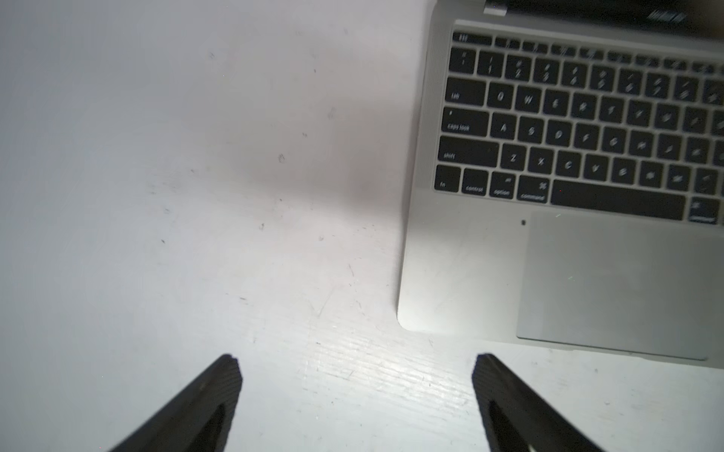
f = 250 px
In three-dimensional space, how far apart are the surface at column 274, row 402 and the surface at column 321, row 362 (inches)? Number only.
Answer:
1.8
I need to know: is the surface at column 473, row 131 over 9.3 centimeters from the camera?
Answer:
yes
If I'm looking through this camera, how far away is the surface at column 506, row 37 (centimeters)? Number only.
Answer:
17.2
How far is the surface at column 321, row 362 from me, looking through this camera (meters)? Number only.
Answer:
0.190
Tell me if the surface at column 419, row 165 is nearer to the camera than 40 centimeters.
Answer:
yes
